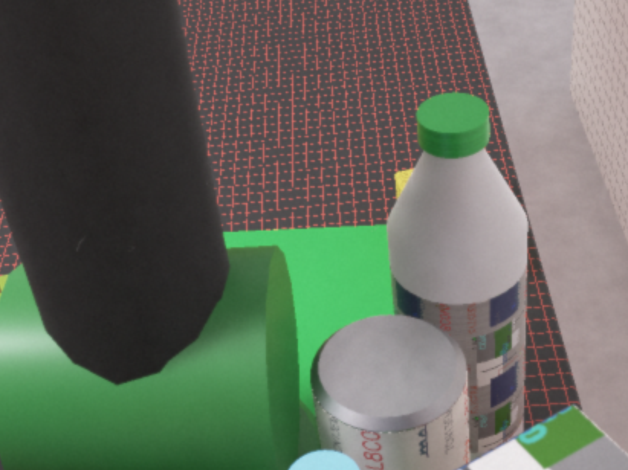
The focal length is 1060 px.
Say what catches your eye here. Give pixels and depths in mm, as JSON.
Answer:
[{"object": "bottle", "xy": [465, 261], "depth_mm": 458}]

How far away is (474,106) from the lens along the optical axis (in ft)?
1.462

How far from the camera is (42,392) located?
1.414 ft

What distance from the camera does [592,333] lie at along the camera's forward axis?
1.751 m

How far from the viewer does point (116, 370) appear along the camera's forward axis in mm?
423

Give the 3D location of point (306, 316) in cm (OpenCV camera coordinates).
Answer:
(-0.5, 5.0, 64.8)

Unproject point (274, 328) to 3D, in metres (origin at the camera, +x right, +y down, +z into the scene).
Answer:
(-0.017, 0.040, 0.449)

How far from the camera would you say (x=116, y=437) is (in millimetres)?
432

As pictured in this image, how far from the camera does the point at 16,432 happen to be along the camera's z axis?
434 mm

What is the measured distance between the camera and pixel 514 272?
1.551 ft

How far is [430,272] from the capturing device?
464 millimetres
